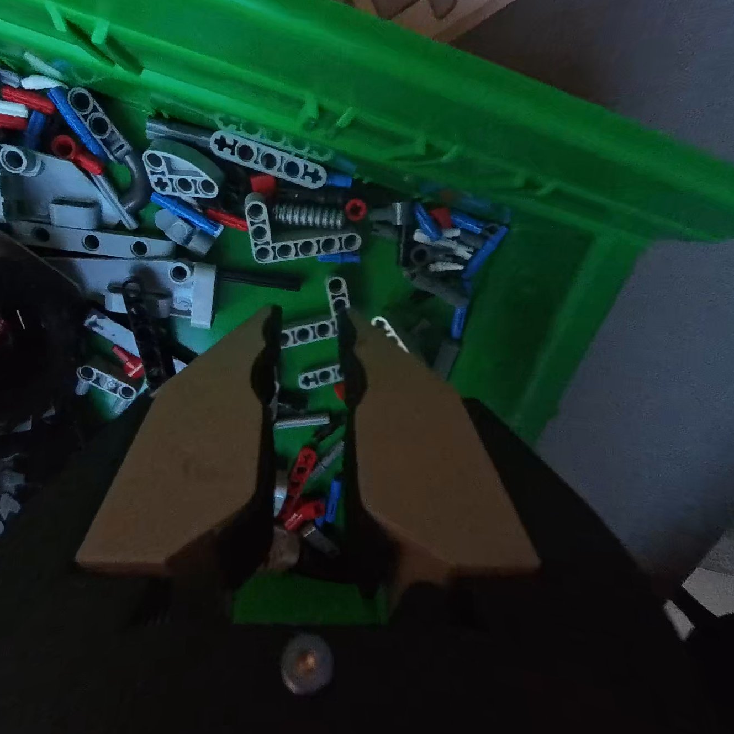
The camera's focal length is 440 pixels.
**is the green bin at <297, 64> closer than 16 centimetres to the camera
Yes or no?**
Yes.

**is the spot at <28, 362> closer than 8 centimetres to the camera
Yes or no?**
No.

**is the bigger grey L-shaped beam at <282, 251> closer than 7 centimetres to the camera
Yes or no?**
No.

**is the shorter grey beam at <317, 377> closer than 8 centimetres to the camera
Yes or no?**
No.

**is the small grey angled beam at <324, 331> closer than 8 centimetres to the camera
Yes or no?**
No.

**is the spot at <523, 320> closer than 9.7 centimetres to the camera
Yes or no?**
No.

